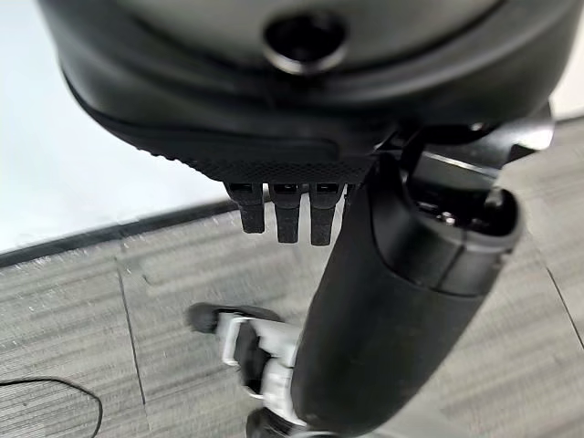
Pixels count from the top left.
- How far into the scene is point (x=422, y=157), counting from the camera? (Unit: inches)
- I'd estimate 2.1in.
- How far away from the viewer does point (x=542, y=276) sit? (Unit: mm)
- It's about 636mm away.
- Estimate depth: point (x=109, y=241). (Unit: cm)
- 57.7cm from the camera.
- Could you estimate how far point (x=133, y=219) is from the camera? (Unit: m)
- Roughly 0.567m from the viewpoint.
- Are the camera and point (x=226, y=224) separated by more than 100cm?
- no
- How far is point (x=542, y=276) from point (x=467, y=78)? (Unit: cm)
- Somewhere around 80.1cm.
